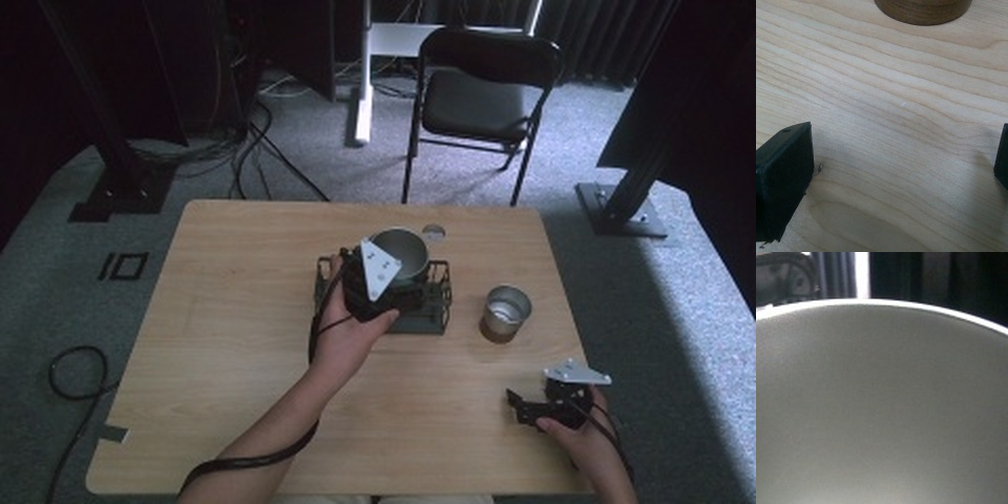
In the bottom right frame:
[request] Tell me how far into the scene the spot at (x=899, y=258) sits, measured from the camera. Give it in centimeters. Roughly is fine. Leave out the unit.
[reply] 137
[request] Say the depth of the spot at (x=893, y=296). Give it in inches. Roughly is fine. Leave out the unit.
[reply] 57
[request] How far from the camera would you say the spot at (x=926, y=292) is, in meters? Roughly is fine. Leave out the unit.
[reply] 1.48
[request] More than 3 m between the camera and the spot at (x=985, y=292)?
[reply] no
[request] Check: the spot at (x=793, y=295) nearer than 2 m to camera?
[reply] yes
